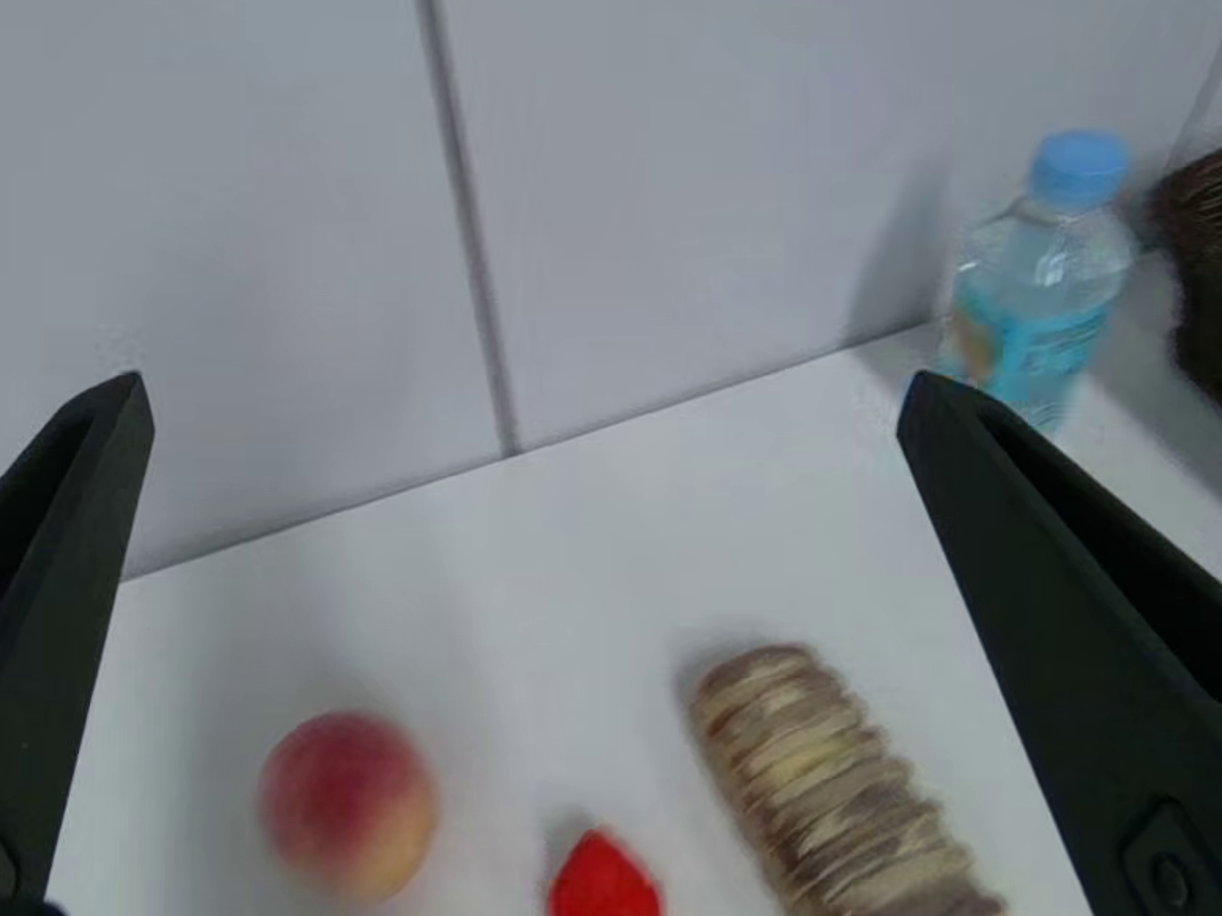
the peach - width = 7.4cm.
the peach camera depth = 40.4cm.
